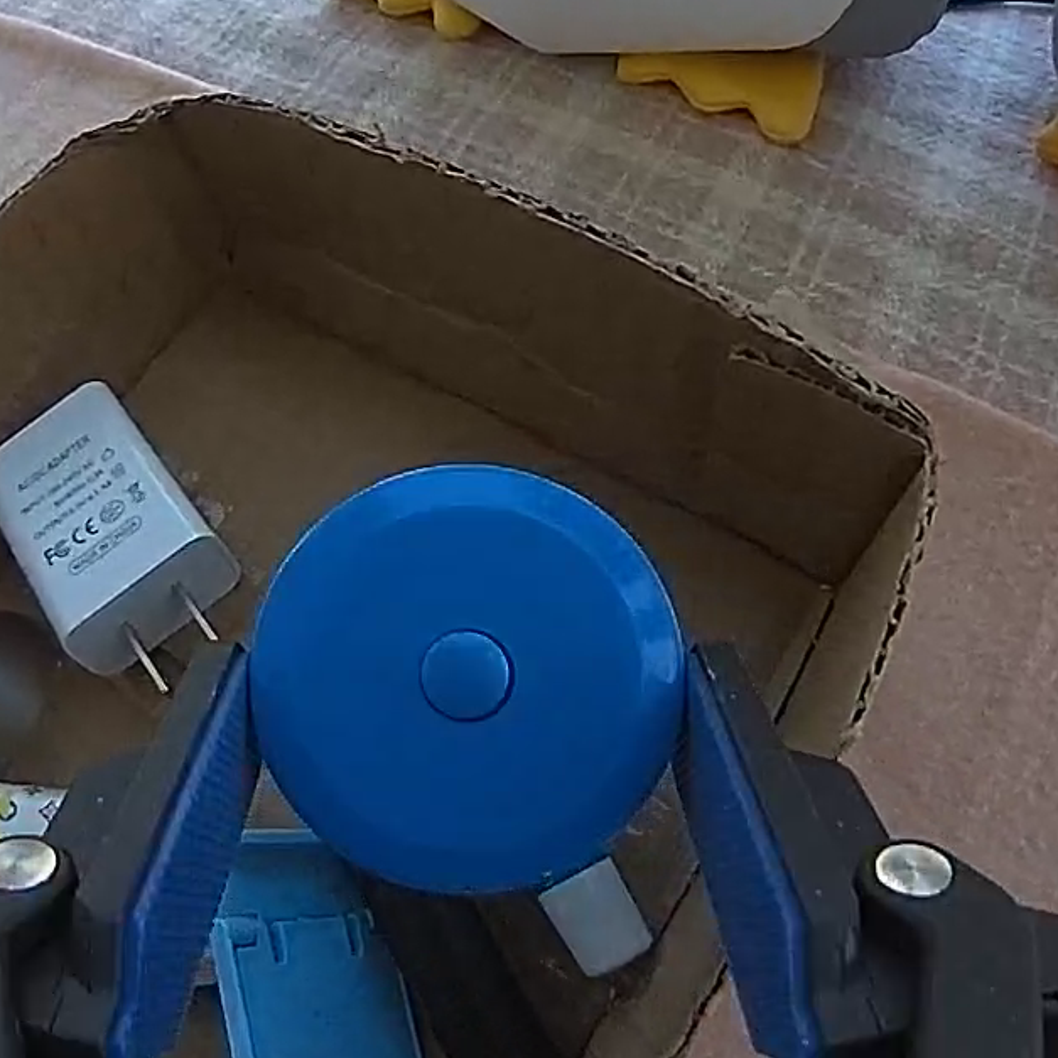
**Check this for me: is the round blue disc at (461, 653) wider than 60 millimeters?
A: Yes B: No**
B

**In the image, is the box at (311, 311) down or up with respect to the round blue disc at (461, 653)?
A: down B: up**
B

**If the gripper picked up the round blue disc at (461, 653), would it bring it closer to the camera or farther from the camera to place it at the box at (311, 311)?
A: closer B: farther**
B

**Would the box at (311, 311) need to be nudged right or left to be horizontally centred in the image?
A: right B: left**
A

